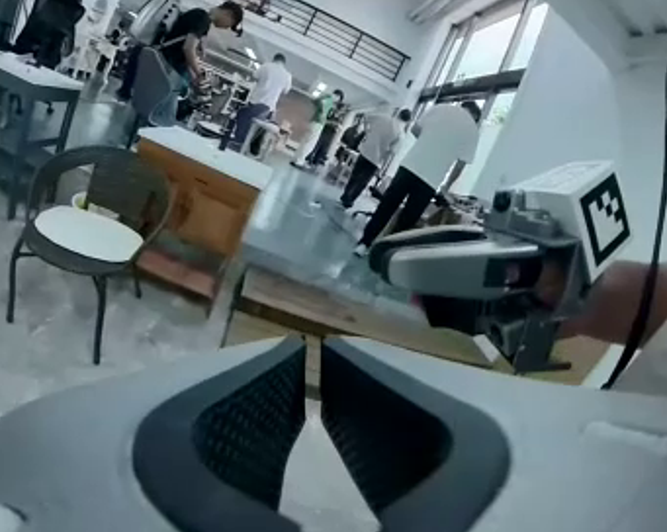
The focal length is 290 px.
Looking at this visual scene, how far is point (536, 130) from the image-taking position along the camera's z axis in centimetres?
225.1

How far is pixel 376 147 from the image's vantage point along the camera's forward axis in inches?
136.59

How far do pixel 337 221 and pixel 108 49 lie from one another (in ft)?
16.974

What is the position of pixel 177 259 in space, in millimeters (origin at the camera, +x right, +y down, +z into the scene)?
(-856, -11, 1525)

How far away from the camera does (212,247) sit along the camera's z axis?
4.255ft

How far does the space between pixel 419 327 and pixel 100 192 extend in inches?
79.18

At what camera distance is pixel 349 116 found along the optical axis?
17.914ft

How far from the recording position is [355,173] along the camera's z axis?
3.717 m

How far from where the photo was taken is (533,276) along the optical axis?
0.550 ft

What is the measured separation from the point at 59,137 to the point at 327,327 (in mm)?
1868

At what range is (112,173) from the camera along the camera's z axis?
1.003 metres

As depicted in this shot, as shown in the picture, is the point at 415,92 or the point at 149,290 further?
the point at 415,92

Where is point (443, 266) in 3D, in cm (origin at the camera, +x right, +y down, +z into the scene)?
(6.4, 0.2, 17.0)

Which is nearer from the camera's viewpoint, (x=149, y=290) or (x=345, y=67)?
(x=149, y=290)

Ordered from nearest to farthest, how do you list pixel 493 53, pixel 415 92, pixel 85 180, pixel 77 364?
pixel 77 364
pixel 85 180
pixel 493 53
pixel 415 92

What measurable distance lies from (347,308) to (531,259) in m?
1.709

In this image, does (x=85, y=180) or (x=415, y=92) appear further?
(x=415, y=92)

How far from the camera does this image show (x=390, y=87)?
583.4cm

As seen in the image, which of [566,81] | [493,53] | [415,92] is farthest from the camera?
[415,92]

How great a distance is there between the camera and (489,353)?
2.112m

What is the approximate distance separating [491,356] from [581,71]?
2.552m

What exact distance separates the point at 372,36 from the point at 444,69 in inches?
78.04

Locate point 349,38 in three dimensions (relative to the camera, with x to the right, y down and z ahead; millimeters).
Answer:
(392, -5034, 5308)
